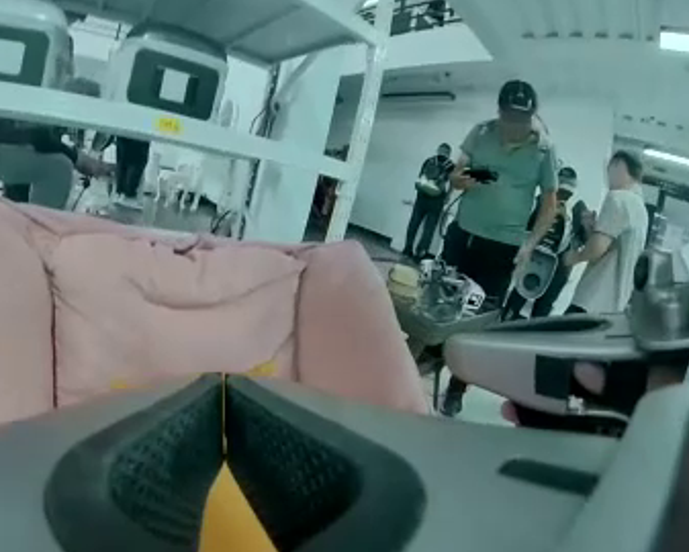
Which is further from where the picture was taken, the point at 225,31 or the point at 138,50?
the point at 225,31

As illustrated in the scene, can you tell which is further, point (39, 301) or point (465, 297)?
point (465, 297)

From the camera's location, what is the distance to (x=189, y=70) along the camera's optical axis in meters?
0.598

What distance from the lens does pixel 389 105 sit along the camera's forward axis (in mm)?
4683

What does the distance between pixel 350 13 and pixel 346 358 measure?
0.869m

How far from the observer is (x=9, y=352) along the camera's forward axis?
17.6 cm

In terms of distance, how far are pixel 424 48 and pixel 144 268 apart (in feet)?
14.070

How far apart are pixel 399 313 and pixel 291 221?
63.1 centimetres

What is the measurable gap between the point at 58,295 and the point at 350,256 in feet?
1.521

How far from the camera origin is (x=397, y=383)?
0.496m

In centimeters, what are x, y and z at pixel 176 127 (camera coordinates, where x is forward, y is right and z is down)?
(51.9, -32.5, -30.5)

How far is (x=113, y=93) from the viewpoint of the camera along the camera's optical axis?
512 mm

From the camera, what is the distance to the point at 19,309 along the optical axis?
0.636 feet

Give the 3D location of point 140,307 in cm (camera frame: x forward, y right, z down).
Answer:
(31.6, -23.7, 4.6)

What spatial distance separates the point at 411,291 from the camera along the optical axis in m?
1.280

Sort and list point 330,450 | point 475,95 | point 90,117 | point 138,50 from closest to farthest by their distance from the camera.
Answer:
point 330,450
point 90,117
point 138,50
point 475,95

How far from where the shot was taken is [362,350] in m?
0.507

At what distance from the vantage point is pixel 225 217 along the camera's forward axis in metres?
1.481

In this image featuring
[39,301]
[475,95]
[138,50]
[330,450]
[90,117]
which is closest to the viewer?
[330,450]

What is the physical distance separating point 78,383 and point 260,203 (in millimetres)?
1162

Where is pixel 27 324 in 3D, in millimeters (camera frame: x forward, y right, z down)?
(202, -302, 64)

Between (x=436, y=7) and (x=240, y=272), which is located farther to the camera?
(x=436, y=7)

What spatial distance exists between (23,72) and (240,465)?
0.834 metres
